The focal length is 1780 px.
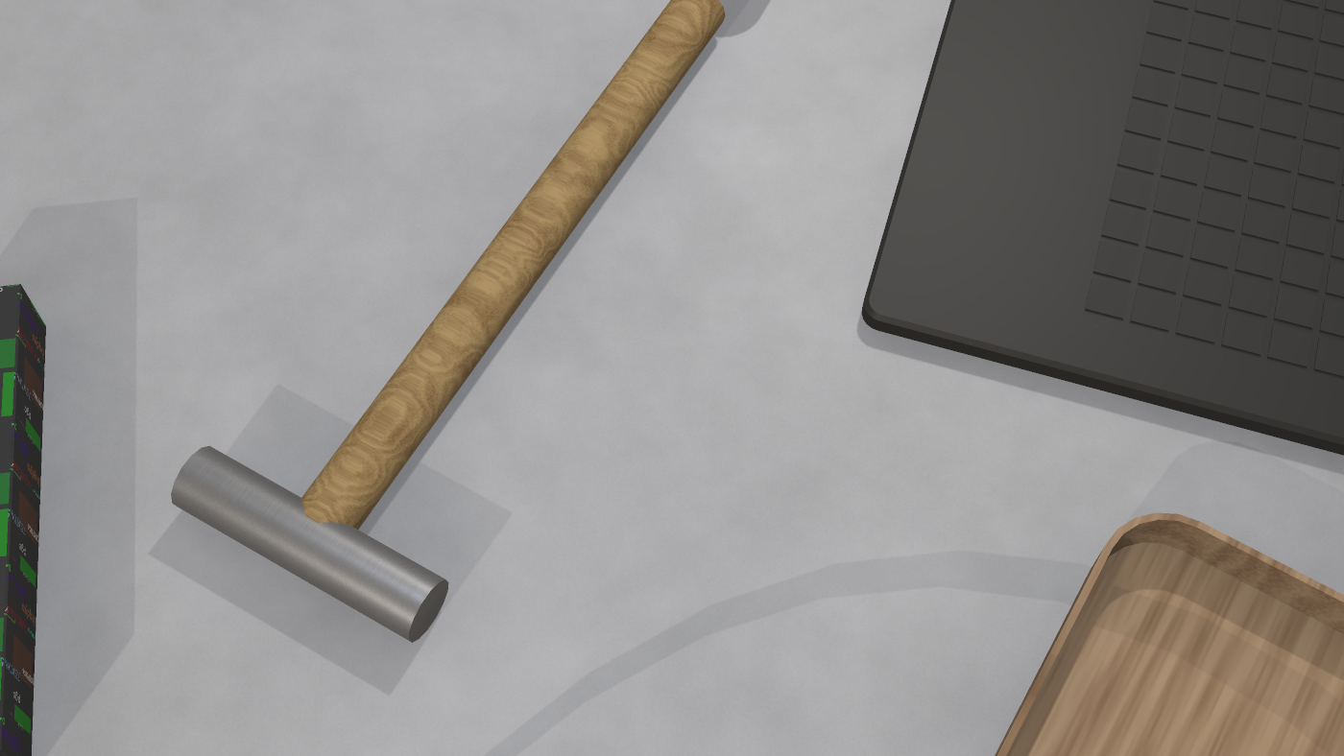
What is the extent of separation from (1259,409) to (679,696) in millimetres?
262

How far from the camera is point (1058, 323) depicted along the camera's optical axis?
28.90 inches

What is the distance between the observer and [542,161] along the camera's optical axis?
0.782m

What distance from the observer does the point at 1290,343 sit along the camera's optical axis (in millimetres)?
730

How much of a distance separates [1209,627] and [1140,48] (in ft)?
0.894

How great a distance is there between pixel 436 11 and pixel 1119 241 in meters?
0.326

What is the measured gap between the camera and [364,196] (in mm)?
772

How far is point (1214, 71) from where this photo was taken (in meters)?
0.795

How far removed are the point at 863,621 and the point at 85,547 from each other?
30.4cm

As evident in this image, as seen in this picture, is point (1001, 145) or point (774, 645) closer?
point (774, 645)

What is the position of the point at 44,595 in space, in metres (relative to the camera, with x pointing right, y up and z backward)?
(-0.242, -0.084, -0.684)

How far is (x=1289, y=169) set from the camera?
0.771m

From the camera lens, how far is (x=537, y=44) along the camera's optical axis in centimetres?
81.2

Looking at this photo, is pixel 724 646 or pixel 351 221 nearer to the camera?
pixel 724 646

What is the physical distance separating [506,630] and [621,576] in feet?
0.162

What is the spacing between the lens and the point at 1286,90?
79.1 centimetres

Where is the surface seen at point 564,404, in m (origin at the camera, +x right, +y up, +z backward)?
(-0.044, -0.011, -0.726)

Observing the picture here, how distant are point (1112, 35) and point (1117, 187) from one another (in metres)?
0.083

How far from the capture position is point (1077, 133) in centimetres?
77.9

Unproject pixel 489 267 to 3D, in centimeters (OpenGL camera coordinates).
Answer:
(-7.5, 4.5, -72.6)

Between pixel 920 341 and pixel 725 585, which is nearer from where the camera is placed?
pixel 725 585
